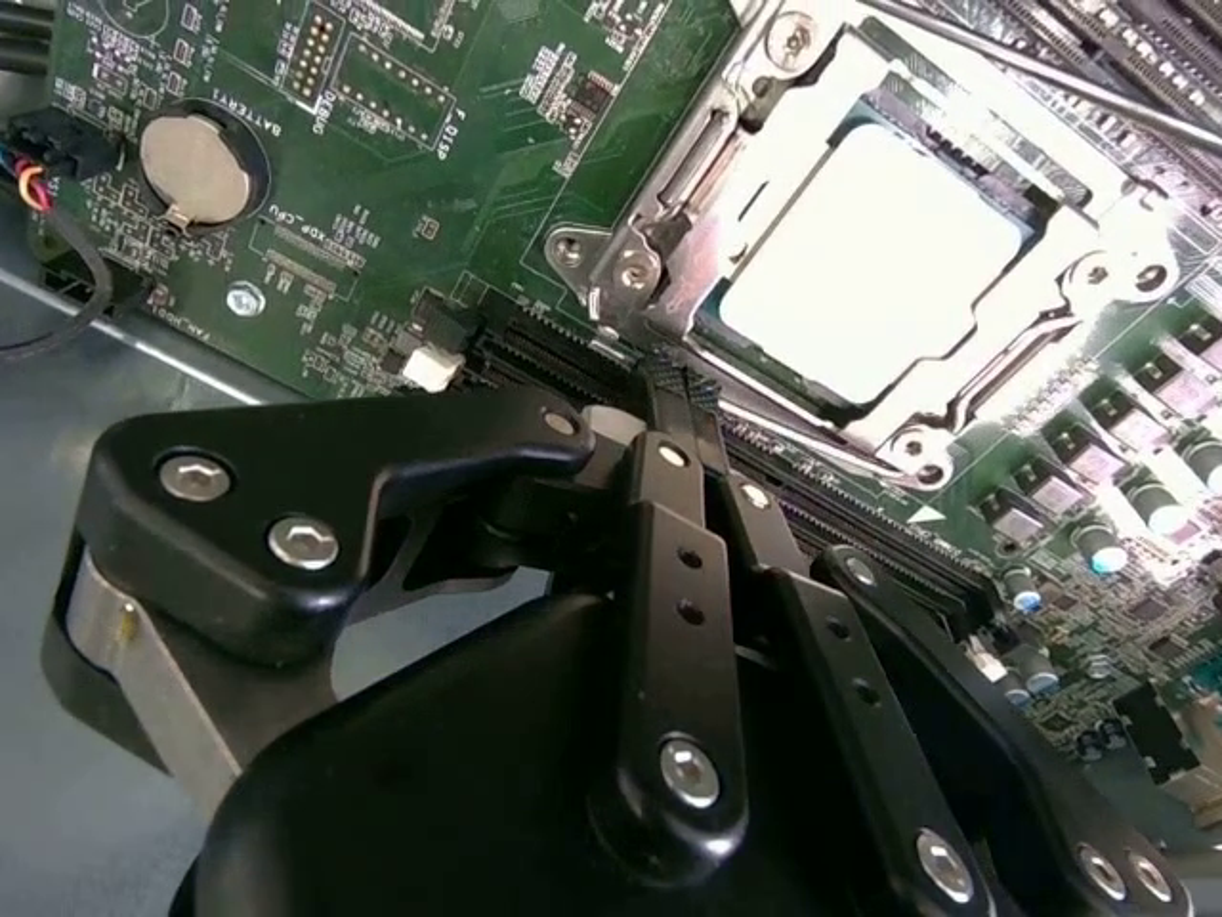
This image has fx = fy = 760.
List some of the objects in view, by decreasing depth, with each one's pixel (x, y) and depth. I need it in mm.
black memory slot: [516, 346]; 152 mm
green motherboard: [419, 153]; 138 mm
black cable connector: [62, 142]; 131 mm

